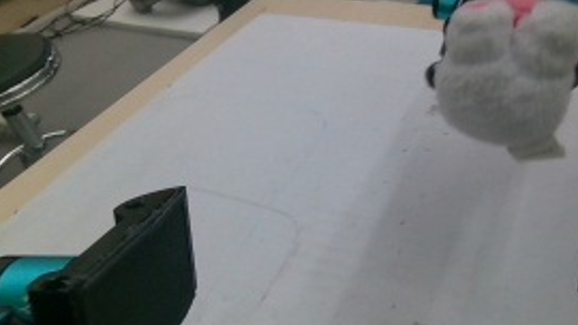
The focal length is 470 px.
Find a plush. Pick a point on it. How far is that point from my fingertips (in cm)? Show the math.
Where the fingertips would meet: pixel (380, 218), depth ≈ 11.4 cm
Plush: pixel (519, 33), depth ≈ 15.9 cm
Forward = object depth - fingertip depth = 15.9 - 11.4 = 4.5 cm
Right of the fingertips ≈ 5.2 cm
Down from the fingertips ≈ -6.1 cm
Distance = sqrt(forward^2 + right^2 + down^2) = sqrt(4.5^2 + 5.2^2 + (-6.1)^2) = 9.2 cm
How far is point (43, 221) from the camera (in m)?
0.374
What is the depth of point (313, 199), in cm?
36.3
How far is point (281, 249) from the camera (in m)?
0.330
